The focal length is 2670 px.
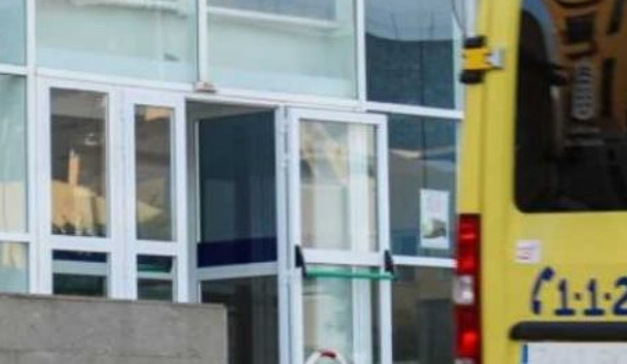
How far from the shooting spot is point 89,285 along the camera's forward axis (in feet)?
74.1

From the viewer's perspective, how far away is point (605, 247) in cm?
946

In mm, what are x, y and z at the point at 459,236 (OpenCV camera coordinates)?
(533, 201, 9759)

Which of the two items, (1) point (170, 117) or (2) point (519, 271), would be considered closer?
(2) point (519, 271)

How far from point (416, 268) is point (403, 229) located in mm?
383

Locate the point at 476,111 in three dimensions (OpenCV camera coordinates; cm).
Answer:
(59, -26, 973)

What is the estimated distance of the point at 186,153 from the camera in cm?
2379

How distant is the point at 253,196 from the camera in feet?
79.2

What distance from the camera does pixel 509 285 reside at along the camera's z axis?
9.64 m

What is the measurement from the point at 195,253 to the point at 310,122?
1.58 metres

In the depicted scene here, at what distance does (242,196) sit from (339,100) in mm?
1293

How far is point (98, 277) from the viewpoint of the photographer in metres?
22.7

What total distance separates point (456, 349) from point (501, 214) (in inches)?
21.8

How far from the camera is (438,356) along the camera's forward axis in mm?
25246

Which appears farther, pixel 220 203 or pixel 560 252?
pixel 220 203

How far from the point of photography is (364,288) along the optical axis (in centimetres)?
2448

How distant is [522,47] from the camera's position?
965 cm

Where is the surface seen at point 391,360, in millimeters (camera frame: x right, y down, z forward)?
(718, 1649, 24619)

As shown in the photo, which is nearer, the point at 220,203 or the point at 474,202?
the point at 474,202

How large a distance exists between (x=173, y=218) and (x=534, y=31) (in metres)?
13.9

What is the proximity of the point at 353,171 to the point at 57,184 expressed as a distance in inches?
129
